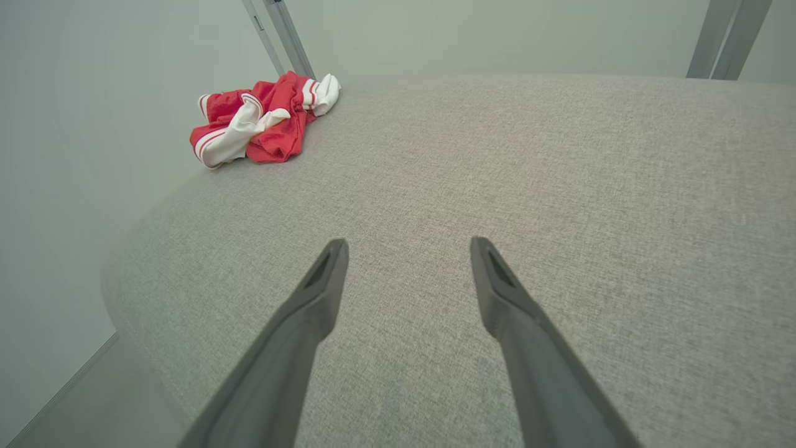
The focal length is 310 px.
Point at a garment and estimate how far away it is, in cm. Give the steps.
Pixel: (258, 117)
Opposite edges: (191, 142), (334, 103)
Size in the image = √((334 − 191)² + (142 − 103)²) = 148 px
Actual size ≈ 19.1 cm
Depth = focal length × actual size / size in the image = 310 × 19.1 / 148 = 40.0 cm
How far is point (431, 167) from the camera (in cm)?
27.2
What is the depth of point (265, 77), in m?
0.854
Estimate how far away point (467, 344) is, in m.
0.164
